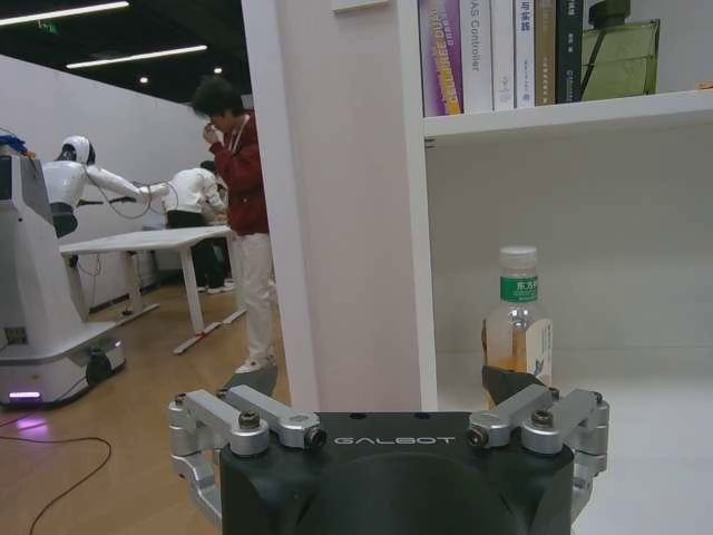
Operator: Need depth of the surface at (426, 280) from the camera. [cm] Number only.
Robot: 45.5
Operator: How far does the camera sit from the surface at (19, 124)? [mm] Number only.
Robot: 3467
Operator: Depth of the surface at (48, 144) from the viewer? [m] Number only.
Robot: 3.695
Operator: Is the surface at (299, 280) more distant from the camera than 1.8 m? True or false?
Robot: false
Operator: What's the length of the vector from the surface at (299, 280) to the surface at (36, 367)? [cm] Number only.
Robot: 216.1
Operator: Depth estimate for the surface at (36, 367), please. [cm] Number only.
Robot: 220.1
